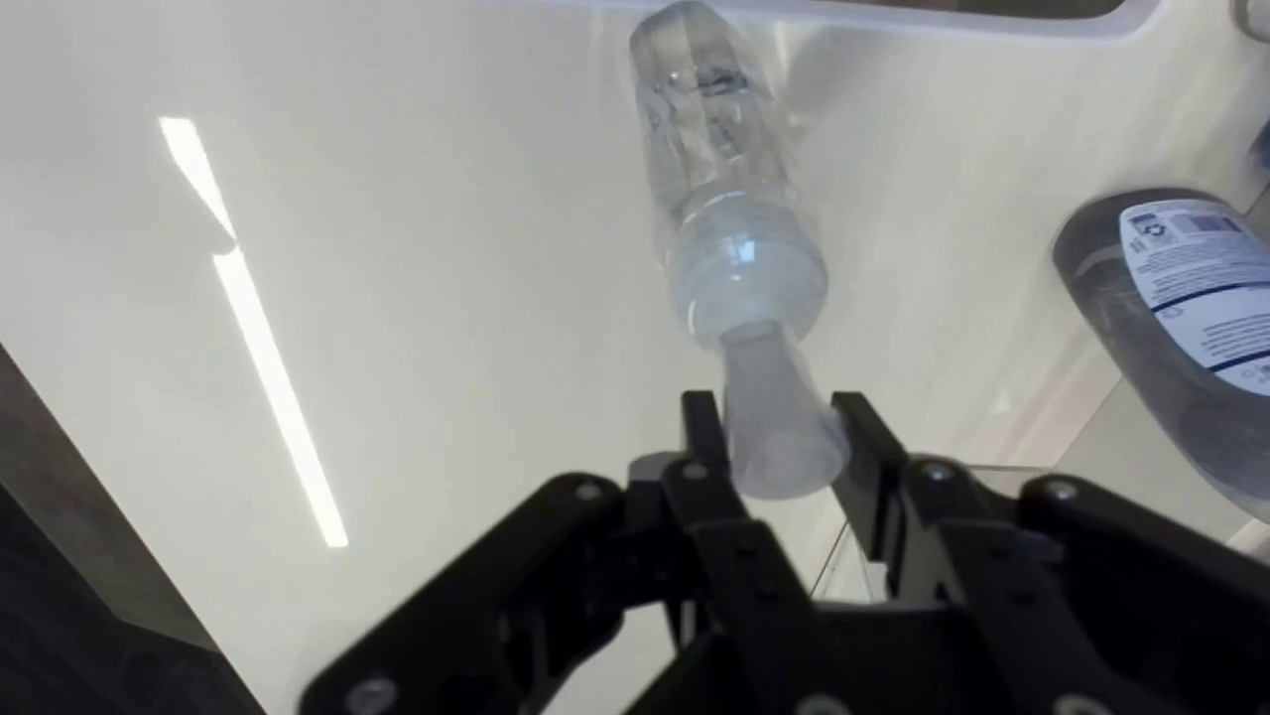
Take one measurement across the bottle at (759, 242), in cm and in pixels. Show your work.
Actual size ≈ 4.0 cm
Endpoints: (665, 271), (813, 227)
Size in the image = √((813 − 665)² + (271 − 227)²) = 154 px
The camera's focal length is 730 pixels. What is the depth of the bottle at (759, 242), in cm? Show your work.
Distance from the camera = focal length × actual size ÷ size in the image = 730 × 4.0 ÷ 154 = 19.0 cm
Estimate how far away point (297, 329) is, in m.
0.373
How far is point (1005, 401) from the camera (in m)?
0.412
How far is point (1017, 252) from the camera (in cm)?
34.0
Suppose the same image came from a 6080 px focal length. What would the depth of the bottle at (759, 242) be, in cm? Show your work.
Distance from the camera = focal length × actual size ÷ size in the image = 6080 × 4.0 ÷ 154 = 157.9 cm
